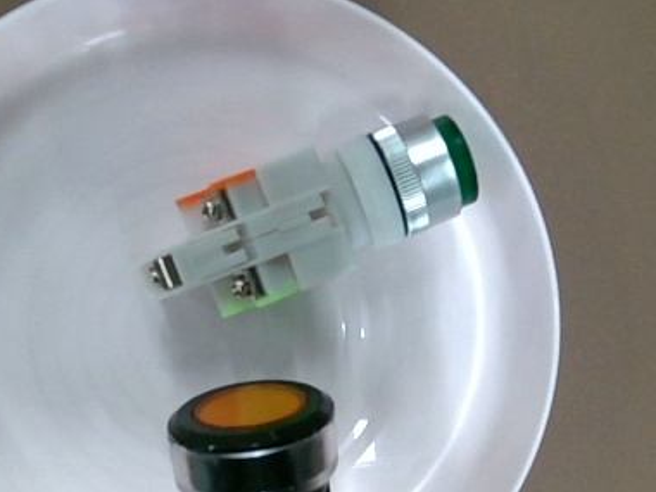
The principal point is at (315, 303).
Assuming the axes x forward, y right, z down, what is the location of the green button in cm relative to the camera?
(15.0, -0.1, -1.9)
